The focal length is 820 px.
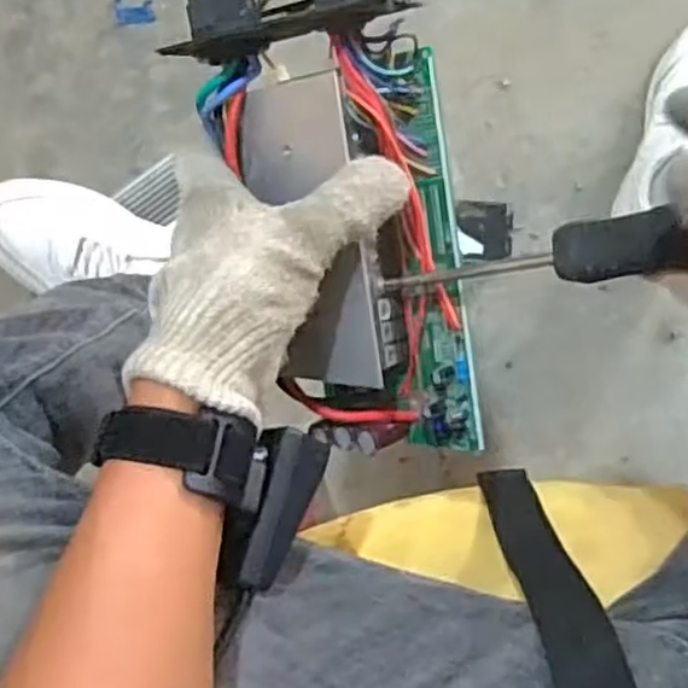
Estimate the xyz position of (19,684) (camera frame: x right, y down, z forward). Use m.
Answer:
(-0.111, 0.115, 0.306)

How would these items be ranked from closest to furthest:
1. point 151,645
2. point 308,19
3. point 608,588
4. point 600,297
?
point 151,645 < point 308,19 < point 608,588 < point 600,297

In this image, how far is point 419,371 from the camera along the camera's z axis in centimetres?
42.4

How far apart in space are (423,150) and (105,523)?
21.3cm

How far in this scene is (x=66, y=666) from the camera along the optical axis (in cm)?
30.4

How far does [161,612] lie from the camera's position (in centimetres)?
32.2

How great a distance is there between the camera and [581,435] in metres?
0.846

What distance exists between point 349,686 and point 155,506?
12.1 cm

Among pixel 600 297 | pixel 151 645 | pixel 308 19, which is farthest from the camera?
pixel 600 297

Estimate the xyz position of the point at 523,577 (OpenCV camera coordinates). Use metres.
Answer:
(0.091, 0.115, 0.431)

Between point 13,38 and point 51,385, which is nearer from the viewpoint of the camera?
point 51,385

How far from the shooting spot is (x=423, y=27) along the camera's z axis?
32.23 inches

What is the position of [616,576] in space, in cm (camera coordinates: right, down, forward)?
(14.9, 12.5, 46.6)

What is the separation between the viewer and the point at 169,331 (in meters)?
0.345

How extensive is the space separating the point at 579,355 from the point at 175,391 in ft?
1.906

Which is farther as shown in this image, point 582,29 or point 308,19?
point 582,29

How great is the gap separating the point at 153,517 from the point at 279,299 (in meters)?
0.096

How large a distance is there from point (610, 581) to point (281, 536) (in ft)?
0.637

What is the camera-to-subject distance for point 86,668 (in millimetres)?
305

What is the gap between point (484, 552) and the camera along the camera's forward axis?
49.5cm

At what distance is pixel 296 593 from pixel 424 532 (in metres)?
0.133

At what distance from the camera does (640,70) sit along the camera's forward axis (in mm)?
824

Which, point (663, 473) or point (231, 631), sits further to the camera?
point (663, 473)
